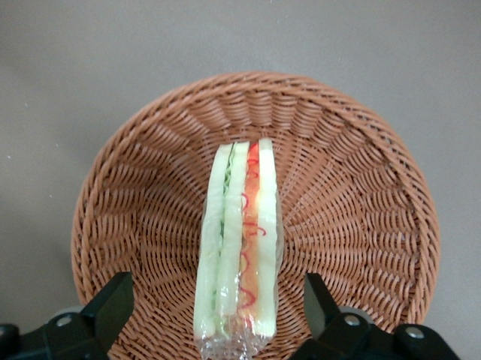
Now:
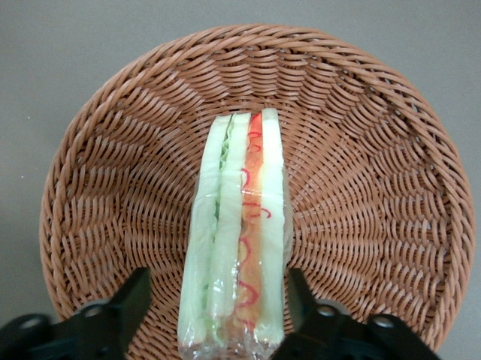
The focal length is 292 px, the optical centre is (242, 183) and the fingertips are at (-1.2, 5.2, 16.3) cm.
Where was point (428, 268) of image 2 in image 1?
[403, 273]
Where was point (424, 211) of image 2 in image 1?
[398, 224]
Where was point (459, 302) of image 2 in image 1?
[428, 302]
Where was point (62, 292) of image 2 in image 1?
[90, 297]
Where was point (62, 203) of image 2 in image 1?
[90, 221]
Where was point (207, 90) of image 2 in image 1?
[211, 123]
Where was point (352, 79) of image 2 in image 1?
[334, 116]
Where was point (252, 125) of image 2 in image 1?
[250, 154]
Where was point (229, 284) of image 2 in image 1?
[232, 290]
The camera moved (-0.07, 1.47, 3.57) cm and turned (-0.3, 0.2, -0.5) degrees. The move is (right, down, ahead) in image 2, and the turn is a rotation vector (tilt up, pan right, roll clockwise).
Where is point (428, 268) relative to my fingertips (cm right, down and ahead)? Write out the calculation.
In image 1: (403, 273)
Lens distortion: small
Without the rotation = (403, 273) rotated by (0.3, -0.2, 0.5) degrees = (401, 273)
Disparity in x = 401 - 428 = -27 px
Pixels from centre = 401 - 242 = 159 px
Depth = (focal length * move right - pixels from centre * move ahead) / disparity = (292 * (-0.07) - 159 * 3.57) / (-27) = (-20.44 - 567.63) / (-27) = -588.07 / (-27) = 21.8 cm
Right of the camera = (x - centre x) * depth / focal length = (428 - 242) * 21.8 / 292 = 13.9 cm
Down from the camera = (y - centre y) * depth / focal length = (268 - 183) * 21.8 / 292 = 6.3 cm
Offset = (right, down, depth) - fingertips = (13.9, 6.3, 21.8) - (-1.2, 5.2, 16.3) = (15.1, 1.1, 5.5) cm
If I closed now, would that point be between the fingertips? no
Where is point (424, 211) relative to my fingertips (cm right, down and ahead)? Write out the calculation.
In image 1: (398, 224)
Lens distortion: small
Without the rotation = (398, 224) rotated by (0.3, -0.2, 0.5) degrees = (396, 224)
Disparity in x = 396 - 424 = -28 px
Pixels from centre = 396 - 242 = 154 px
Depth = (focal length * move right - pixels from centre * move ahead) / disparity = (292 * (-0.07) - 154 * 3.57) / (-28) = (-20.44 - 549.78) / (-28) = -570.22 / (-28) = 20.4 cm
Right of the camera = (x - centre x) * depth / focal length = (424 - 242) * 20.4 / 292 = 12.7 cm
Down from the camera = (y - centre y) * depth / focal length = (211 - 183) * 20.4 / 292 = 2.0 cm
Offset = (right, down, depth) - fingertips = (12.7, 2.0, 20.4) - (-1.2, 5.2, 16.3) = (13.9, -3.2, 4.1) cm
If I closed now, would that point be between the fingertips? no
